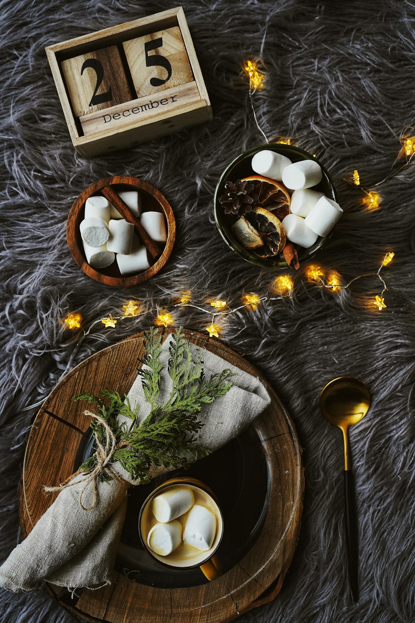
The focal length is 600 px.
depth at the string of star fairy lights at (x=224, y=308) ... 582 mm
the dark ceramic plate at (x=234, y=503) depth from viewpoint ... 555 mm
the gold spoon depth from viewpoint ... 580 mm
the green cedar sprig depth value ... 509 mm
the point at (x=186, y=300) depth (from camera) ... 583 mm
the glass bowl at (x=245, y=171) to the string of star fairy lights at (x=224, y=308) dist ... 131 mm
